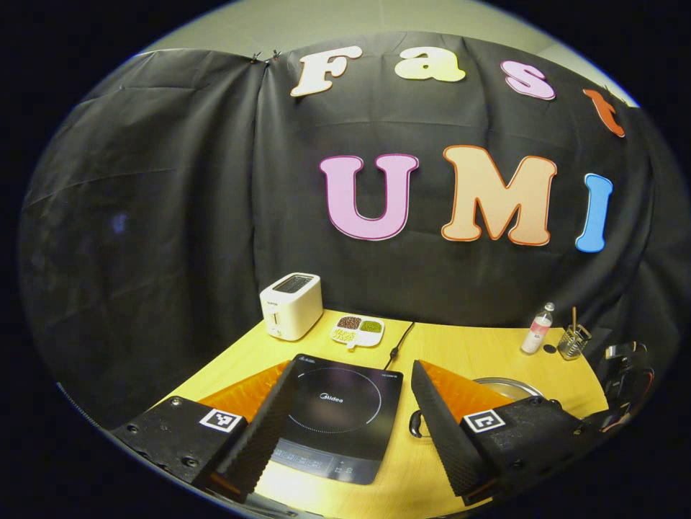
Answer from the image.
Tell me the distance from the viewpoint to the cooktop. Measure in millimeters. No need to be exact. Return JSON.
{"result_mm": 323}
